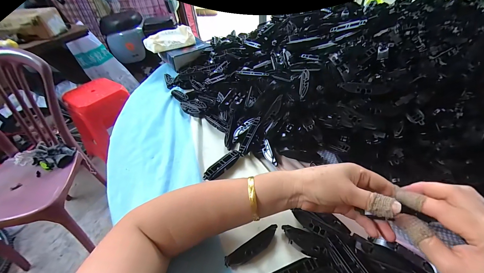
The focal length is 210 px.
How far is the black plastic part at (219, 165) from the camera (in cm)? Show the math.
Endpoints: (203, 180), (239, 152)
Real span ≈ 8.1 cm
Span in the image = √((239 − 203)² + (180 − 152)²) = 46 px
Distance = focal length × real span ÷ span in the image = 210 × 8.1 ÷ 46 = 37.0 cm
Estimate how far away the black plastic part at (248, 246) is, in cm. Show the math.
Endpoints: (225, 264), (277, 227)
Real span ≈ 8.3 cm
Span in the image = √((277 − 225)² + (264 − 227)²) = 64 px
Distance = focal length × real span ÷ span in the image = 210 × 8.3 ÷ 64 = 27.2 cm
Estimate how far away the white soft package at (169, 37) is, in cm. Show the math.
Endpoints: (144, 46), (193, 33)
Real span ≈ 16.2 cm
Span in the image = √((193 − 144)² + (46 − 33)²) = 51 px
Distance = focal length × real span ÷ span in the image = 210 × 16.2 ÷ 51 = 66.7 cm
